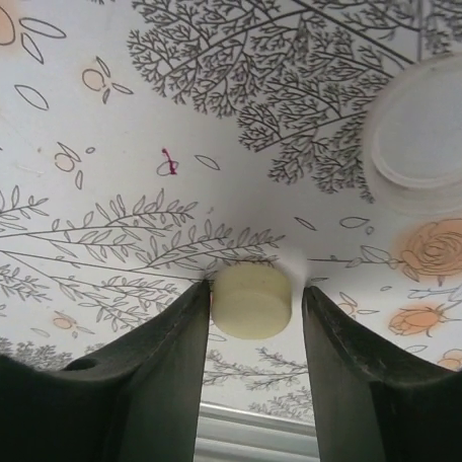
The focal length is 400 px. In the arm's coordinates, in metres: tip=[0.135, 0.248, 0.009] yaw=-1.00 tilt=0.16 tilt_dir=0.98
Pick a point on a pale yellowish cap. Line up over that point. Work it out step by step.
Pale yellowish cap: at (251, 306)
Spot straight below the gripper: (255, 292)
Offset right in the image ≈ -0.001 m
Offset up in the image ≈ 0.004 m
Image right, in the arm's axes = (cos(yaw), sin(yaw)) = (cos(-1.00), sin(-1.00)) = (0.540, -0.841)
Image up, in the arm's axes = (-sin(yaw), cos(yaw)) = (0.841, 0.540)
Move = offset right × image right + offset up × image up = -0.001 × (0.540, -0.841) + 0.004 × (0.841, 0.540) = (0.003, 0.003) m
New position = tip + move = (0.135, 0.248) + (0.003, 0.003) = (0.138, 0.251) m
Distance to move = √(0.003² + 0.003²) = 0.004 m
Lined up before moving (within 0.02 m)? 0.004 < 0.02, so yes
